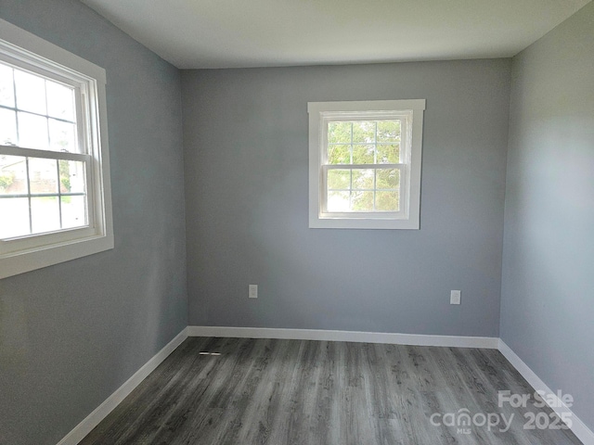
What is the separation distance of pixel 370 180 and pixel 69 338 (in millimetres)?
2548

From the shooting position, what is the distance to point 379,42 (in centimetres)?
267

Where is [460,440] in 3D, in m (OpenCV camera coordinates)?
(0.94, 1.25, 2.12)

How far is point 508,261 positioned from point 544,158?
0.95 metres

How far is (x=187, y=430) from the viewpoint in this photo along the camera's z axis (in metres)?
2.20

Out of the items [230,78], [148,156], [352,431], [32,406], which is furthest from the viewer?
[230,78]

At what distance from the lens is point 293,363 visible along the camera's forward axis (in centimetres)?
302

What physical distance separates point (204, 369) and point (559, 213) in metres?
2.78

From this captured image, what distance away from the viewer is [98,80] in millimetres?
2215

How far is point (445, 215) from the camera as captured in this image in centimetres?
324

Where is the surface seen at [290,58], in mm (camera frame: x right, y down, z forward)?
(-50, -1358, 3059)

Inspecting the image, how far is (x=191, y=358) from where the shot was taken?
10.2 ft

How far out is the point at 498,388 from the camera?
104 inches

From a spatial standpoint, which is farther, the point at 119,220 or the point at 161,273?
the point at 161,273

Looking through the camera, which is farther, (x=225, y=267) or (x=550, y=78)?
(x=225, y=267)

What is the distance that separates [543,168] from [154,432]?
3.07 m

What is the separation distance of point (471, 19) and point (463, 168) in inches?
49.0

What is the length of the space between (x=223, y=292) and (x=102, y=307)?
135 centimetres

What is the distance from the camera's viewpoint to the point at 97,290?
7.38 ft

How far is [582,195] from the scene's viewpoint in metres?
2.15

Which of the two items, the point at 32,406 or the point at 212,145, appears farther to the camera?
the point at 212,145

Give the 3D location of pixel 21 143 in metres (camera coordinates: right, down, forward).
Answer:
(-1.33, -0.38, 1.79)

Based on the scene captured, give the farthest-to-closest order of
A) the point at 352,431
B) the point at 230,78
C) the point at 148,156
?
1. the point at 230,78
2. the point at 148,156
3. the point at 352,431
